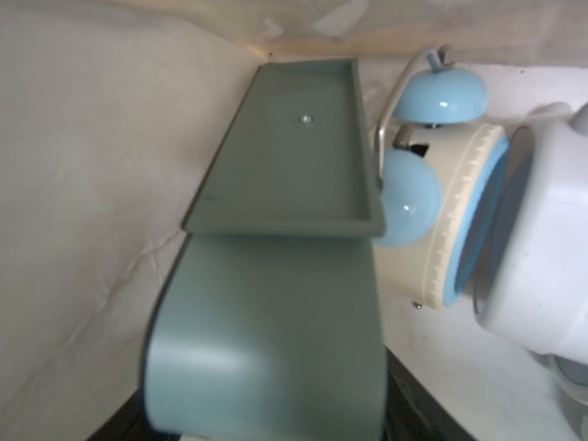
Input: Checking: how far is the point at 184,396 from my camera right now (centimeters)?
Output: 5.7 cm.
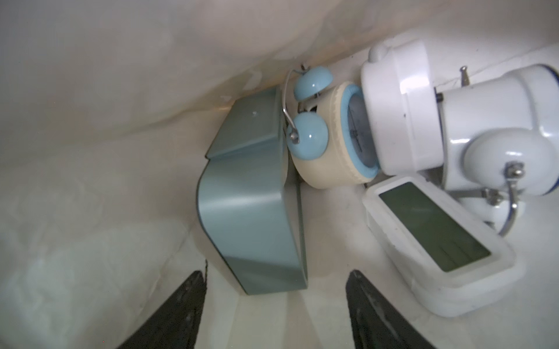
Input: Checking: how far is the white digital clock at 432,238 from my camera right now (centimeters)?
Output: 12.1 cm.
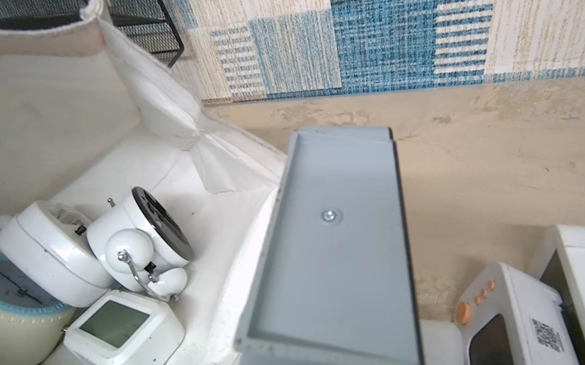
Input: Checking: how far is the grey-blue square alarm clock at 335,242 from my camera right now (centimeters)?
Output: 9.5 cm.
